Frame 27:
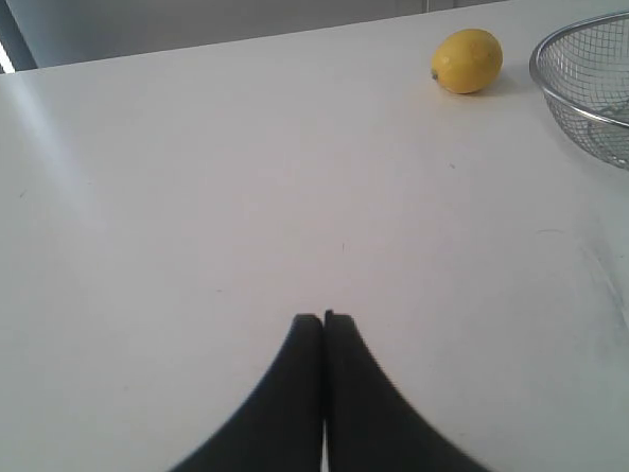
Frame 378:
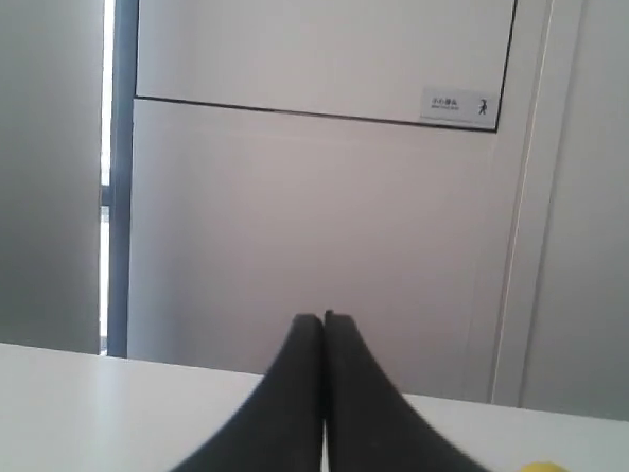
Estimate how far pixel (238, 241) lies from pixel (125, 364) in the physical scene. 12.7 inches
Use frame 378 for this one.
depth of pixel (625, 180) 35.8 inches
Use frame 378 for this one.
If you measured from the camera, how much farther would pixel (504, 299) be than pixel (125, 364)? 8.5 inches
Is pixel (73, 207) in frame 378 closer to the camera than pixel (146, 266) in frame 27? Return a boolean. false
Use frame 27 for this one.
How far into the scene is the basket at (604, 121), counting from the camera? 12.7 inches
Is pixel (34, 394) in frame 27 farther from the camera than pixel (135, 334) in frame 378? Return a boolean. false
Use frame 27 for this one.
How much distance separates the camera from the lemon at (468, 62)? 17.9 inches
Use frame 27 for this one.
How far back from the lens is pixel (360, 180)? 16.0 inches
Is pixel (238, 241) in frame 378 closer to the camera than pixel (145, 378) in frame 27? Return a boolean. false
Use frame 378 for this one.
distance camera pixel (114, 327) 40.2 inches
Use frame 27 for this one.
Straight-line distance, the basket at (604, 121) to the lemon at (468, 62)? 6.4 inches
